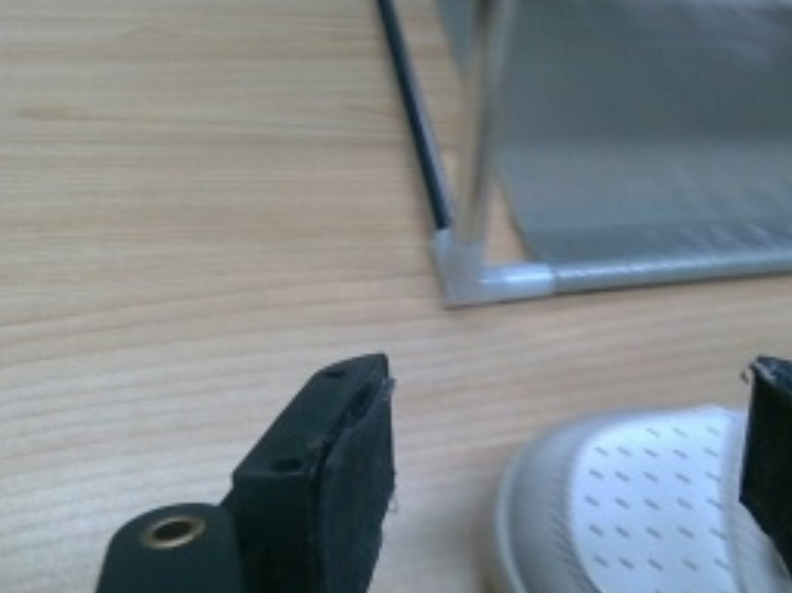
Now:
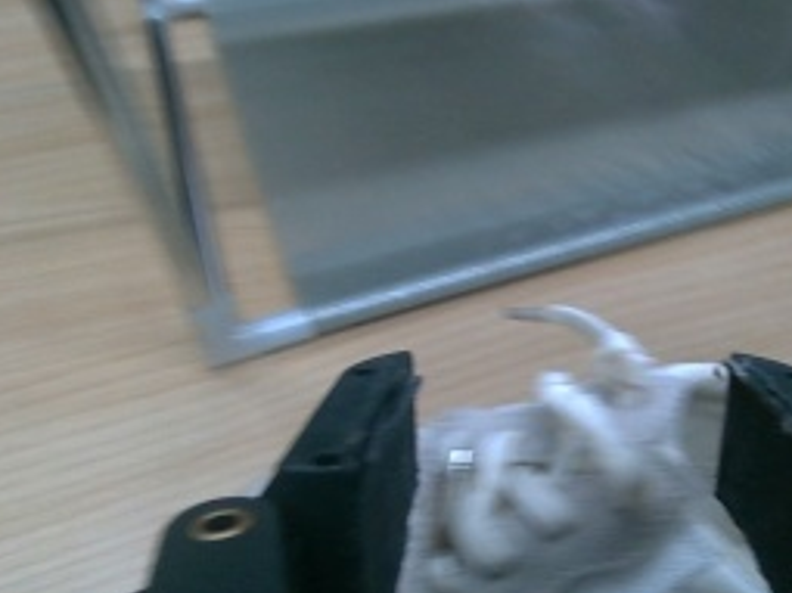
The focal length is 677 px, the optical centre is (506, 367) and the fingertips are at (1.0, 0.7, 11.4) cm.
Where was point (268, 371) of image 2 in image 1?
[502, 320]
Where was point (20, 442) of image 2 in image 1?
[260, 344]
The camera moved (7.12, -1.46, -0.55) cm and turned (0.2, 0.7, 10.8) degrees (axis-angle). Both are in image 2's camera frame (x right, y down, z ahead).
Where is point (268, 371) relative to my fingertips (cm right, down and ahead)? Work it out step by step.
Match in image 1: (502, 320)
Lens distortion: small
Corrected for the turn = (502, 320) rotated by (-0.2, -0.7, -10.8) degrees = (485, 325)
Shift in x = 485 - 268 = 217 px
Pixels from centre = 485 - 506 = -21 px
Depth = (focal length * move right - pixels from centre * move ahead) / shift = (677 * 7.12 - (-21) * (-0.55)) / 217 = (4820.24 - 11.55) / 217 = 4808.69 / 217 = 22.2 cm
Right of the camera = (x - centre x) * depth / focal length = (268 - 506) * 22.2 / 677 = -7.8 cm
Down from the camera = (y - centre y) * depth / focal length = (371 - 367) * 22.2 / 677 = 0.1 cm
Offset = (right, down, depth) - fingertips = (-7.8, 0.1, 22.2) - (1.0, 0.7, 11.4) = (-8.8, -0.6, 10.8) cm
Between the fingers? no
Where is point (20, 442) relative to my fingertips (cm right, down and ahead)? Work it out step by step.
Match in image 1: (260, 344)
Lens distortion: small
Corrected for the turn = (260, 344) rotated by (-0.2, -0.7, -10.8) degrees = (251, 394)
Shift in x = 251 - 20 = 231 px
Pixels from centre = 251 - 506 = -255 px
Depth = (focal length * move right - pixels from centre * move ahead) / shift = (677 * 7.12 - (-255) * (-0.55)) / 231 = (4820.24 - 140.25) / 231 = 4679.99 / 231 = 20.3 cm
Right of the camera: about -14.8 cm
Down from the camera: about 2.3 cm
Offset = (right, down, depth) - fingertips = (-14.8, 2.3, 20.3) - (1.0, 0.7, 11.4) = (-15.8, 1.6, 8.9) cm
Between the fingers? no
